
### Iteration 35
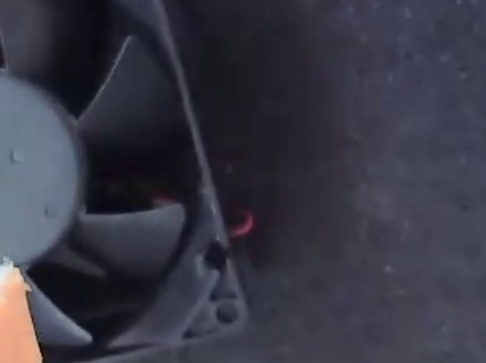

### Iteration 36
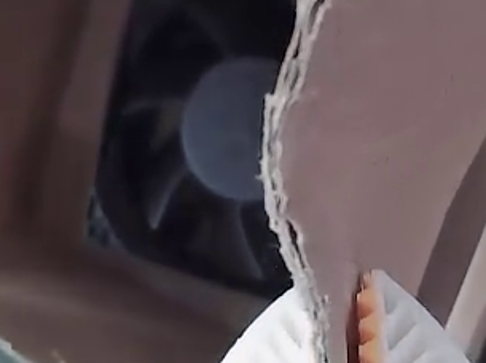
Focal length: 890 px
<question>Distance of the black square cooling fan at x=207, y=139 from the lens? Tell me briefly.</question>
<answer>Around 252 millimetres.</answer>
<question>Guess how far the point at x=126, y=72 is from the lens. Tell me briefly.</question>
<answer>Roughly 264 millimetres.</answer>
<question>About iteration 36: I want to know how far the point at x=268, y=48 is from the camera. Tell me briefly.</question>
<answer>251 millimetres.</answer>
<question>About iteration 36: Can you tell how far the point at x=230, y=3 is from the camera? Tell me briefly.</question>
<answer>Maybe 254 millimetres.</answer>
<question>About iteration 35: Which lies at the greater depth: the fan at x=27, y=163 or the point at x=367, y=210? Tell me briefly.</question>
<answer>The point at x=367, y=210 is further.</answer>
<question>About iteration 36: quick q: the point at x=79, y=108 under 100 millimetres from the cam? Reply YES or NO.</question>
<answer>NO.</answer>
